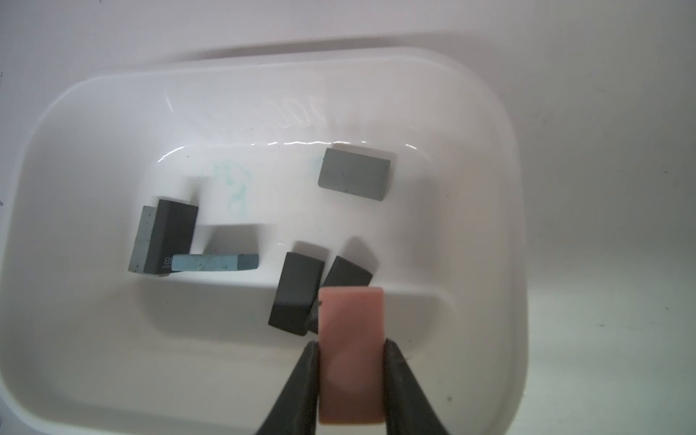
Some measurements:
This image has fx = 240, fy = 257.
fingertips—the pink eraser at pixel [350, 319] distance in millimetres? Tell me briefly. Around 17 mm to the pink eraser at pixel [350, 319].
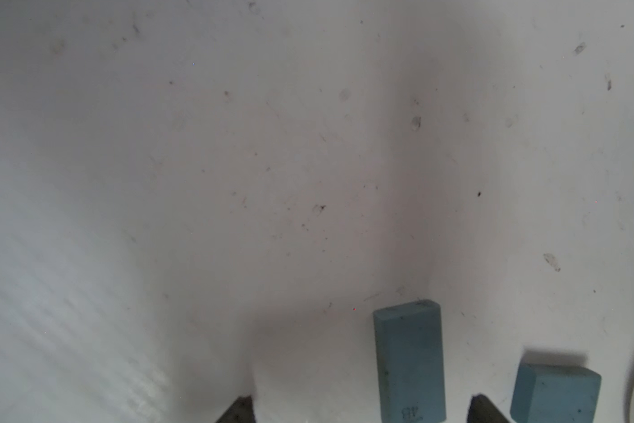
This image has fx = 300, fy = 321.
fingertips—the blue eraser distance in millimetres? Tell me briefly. Around 26 mm to the blue eraser.
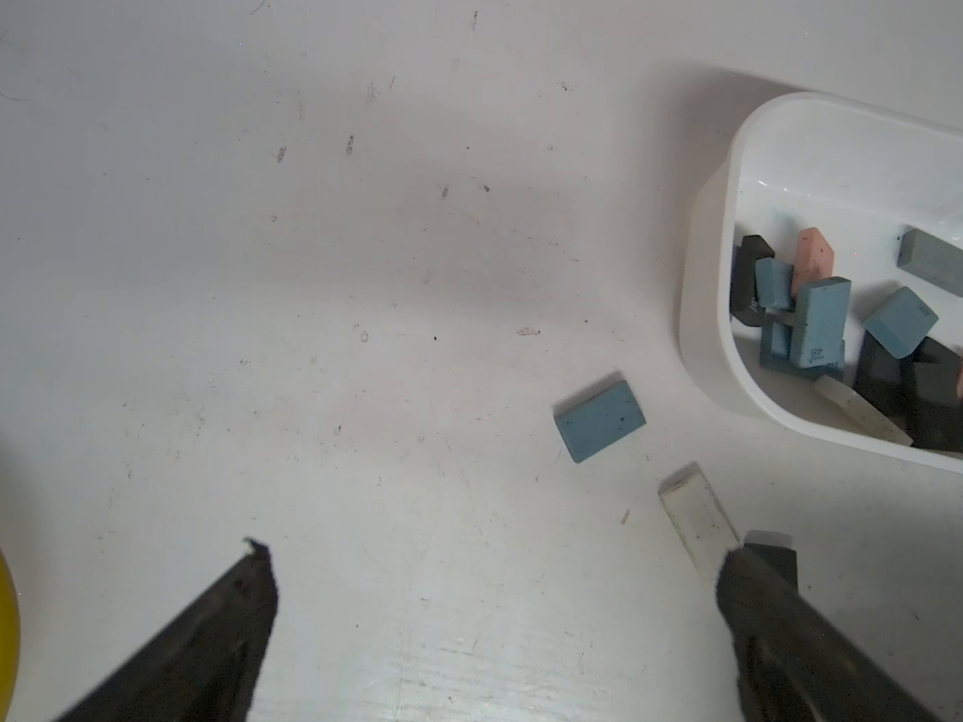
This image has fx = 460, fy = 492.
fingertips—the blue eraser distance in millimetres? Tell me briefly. Around 165 mm to the blue eraser.
